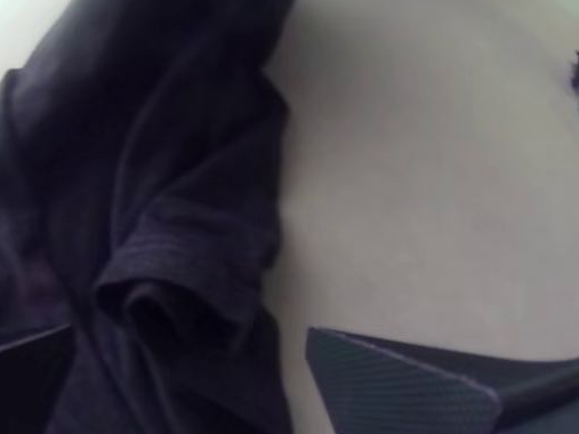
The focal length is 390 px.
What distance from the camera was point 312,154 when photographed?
0.259 metres

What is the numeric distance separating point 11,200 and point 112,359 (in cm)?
10.8

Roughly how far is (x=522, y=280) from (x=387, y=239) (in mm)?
117

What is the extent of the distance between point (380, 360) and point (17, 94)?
0.217 metres

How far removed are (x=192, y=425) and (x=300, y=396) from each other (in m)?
0.060

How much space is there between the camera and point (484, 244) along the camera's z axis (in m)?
0.258

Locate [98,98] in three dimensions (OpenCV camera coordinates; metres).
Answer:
(-0.098, -0.065, 0.184)

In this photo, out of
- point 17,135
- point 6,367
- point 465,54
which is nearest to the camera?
point 6,367

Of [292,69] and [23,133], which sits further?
[292,69]

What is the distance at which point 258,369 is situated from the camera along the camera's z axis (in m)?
0.195

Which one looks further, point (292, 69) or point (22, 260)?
point (292, 69)

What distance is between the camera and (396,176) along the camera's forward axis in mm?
265

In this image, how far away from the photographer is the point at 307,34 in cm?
30.8

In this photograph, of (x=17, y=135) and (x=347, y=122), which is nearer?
(x=17, y=135)

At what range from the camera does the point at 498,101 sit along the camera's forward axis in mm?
320

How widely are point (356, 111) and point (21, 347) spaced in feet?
0.864

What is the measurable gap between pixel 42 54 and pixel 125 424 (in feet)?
0.691

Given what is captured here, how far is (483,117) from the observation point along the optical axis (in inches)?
12.08

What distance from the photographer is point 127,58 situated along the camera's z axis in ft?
0.595

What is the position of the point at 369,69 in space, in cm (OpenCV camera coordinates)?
(7.0, -11.8, 30.2)

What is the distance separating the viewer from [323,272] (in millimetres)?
229

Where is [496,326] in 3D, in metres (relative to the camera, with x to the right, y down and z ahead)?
(0.145, 0.069, 0.236)

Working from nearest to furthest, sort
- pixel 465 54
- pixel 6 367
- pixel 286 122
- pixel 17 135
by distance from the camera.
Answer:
1. pixel 6 367
2. pixel 17 135
3. pixel 286 122
4. pixel 465 54
